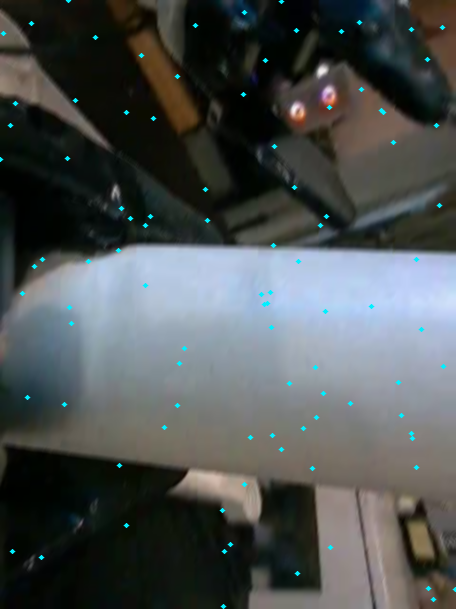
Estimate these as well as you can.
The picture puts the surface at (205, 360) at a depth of 5.8 centimeters.
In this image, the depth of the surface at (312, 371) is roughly 5.5 centimeters.
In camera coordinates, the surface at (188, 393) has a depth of 5.9 centimeters.
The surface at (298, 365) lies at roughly 5.6 centimeters from the camera.
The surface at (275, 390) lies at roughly 5.6 centimeters from the camera.
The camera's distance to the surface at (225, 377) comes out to 5.8 centimeters.
